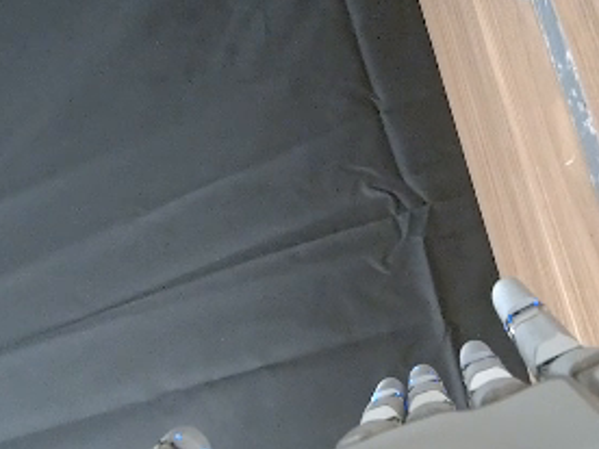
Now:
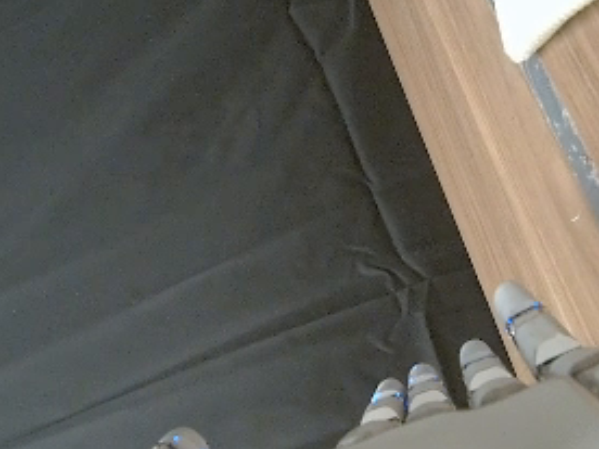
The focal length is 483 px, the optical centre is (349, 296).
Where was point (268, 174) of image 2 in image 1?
[274, 86]
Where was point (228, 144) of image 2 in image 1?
[234, 50]
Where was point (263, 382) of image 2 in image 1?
[266, 296]
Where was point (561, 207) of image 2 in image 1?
[557, 148]
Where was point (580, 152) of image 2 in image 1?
[579, 98]
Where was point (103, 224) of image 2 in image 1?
[108, 130]
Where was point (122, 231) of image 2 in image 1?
[128, 138]
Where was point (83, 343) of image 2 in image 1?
[94, 249]
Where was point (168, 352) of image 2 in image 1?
[175, 262]
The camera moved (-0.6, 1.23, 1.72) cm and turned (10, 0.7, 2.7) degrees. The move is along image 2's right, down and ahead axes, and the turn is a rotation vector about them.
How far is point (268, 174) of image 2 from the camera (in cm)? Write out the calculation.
In image 1: (274, 86)
Lens distortion: small, but non-square pixels can throw off triangulation
Depth ≈ 52.9 cm
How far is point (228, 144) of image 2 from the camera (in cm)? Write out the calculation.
In image 1: (234, 50)
Lens distortion: small, but non-square pixels can throw off triangulation
Depth ≈ 55.1 cm
